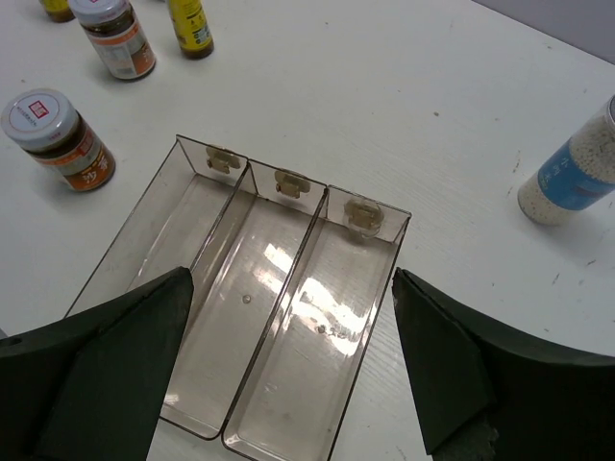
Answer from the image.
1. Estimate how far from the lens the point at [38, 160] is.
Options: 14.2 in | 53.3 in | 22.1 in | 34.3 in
14.2 in
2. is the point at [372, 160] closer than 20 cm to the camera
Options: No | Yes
No
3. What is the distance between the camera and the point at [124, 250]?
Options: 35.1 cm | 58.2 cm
35.1 cm
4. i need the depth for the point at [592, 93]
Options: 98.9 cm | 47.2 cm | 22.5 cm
47.2 cm
